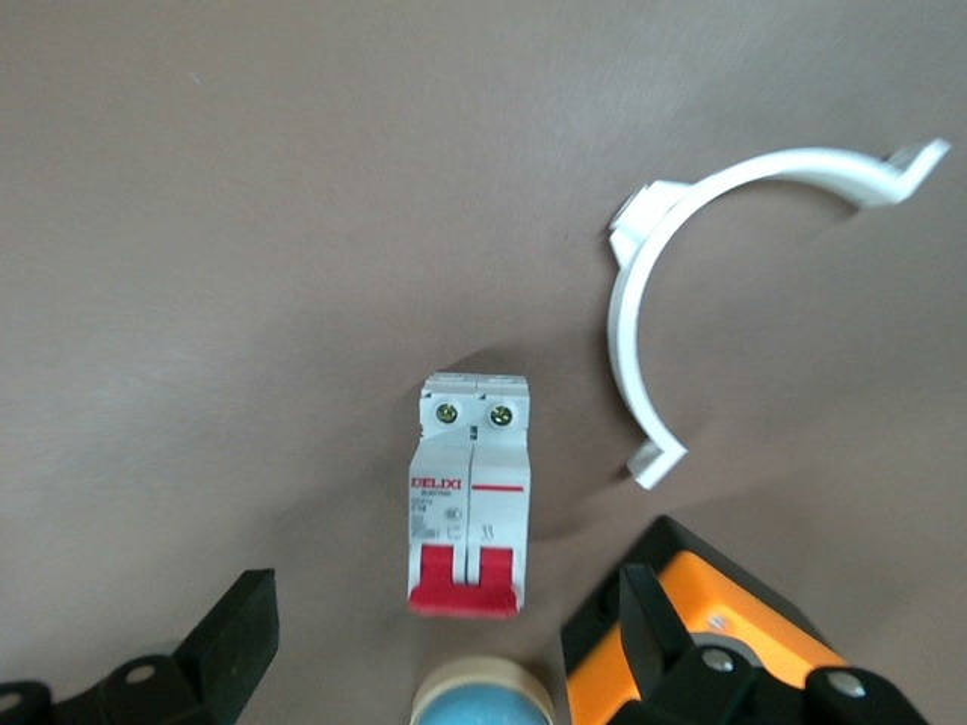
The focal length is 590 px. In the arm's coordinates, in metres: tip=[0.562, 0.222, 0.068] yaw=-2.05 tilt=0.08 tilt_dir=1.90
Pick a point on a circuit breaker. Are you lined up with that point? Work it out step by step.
Circuit breaker: pixel (470, 490)
Going straight down, the gripper lands at: (451, 561)
Offset right in the picture ≈ 0.006 m
Offset up in the picture ≈ 0.021 m
Picture right, in the arm's axes = (cos(yaw), sin(yaw)) = (cos(-2.05), sin(-2.05)) = (-0.461, -0.887)
Picture up, in the arm's axes = (-sin(yaw), cos(yaw)) = (0.887, -0.461)
Move = offset right × picture right + offset up × picture up = 0.006 × (-0.461, -0.887) + 0.021 × (0.887, -0.461) = (0.016, -0.015) m
New position = tip + move = (0.562, 0.222) + (0.016, -0.015) = (0.578, 0.207) m
Distance to move = √(0.016² + (-0.015)²) = 0.022 m
Lined up (within 0.02 m)? 0.022 ≥ 0.02, so no
